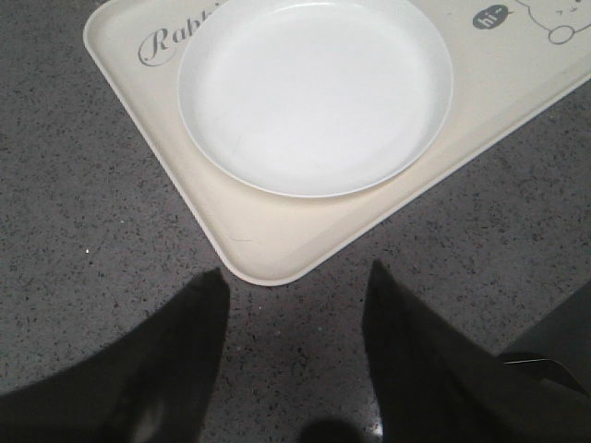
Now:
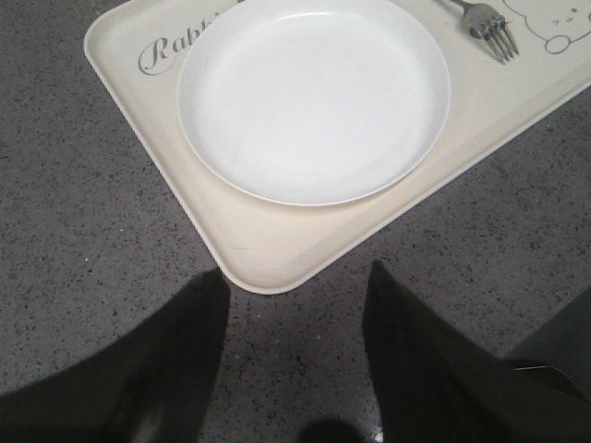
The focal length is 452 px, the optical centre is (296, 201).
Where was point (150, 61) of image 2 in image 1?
[150, 52]
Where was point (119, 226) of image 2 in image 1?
[120, 218]
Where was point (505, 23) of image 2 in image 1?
[508, 13]
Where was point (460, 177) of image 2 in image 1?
[462, 169]
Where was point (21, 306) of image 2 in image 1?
[22, 298]
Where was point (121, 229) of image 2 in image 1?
[122, 221]
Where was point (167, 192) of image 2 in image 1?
[168, 184]
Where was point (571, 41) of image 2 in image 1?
[574, 31]
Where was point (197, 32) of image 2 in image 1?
[197, 23]
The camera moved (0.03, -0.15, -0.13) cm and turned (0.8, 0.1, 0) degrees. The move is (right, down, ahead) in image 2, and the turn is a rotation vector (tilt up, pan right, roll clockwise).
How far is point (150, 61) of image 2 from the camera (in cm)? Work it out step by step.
Same point in image 1: (150, 52)
Lens distortion: small
With the camera's turn undone = (150, 52) rotated by (-0.8, -0.1, 0) degrees = (150, 59)
Shift in y = 59 - 61 = -2 px, too small to triangulate
Depth ≈ 35.4 cm
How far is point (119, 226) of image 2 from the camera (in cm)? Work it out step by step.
Same point in image 1: (120, 218)
Lens distortion: small
With the camera's turn undone = (120, 218) rotated by (-0.8, -0.1, 0) degrees = (119, 224)
Shift in y = 224 - 226 = -2 px, too small to triangulate
Depth ≈ 29.6 cm
